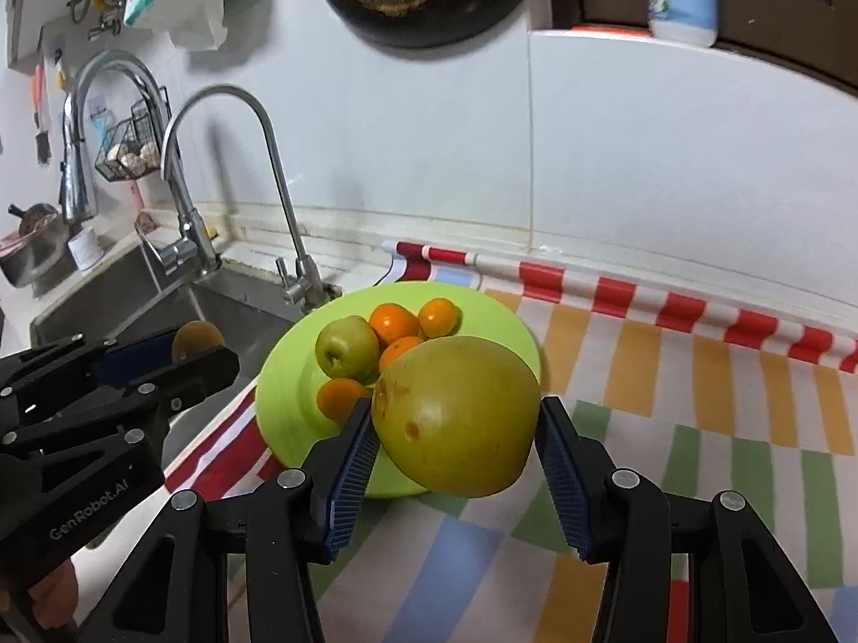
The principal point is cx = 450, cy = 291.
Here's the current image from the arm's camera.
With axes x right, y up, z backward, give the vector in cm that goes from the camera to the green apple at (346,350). (-7.9, -3.4, -26.5)
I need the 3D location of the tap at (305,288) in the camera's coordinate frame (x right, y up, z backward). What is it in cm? (-16.5, 1.5, -39.1)
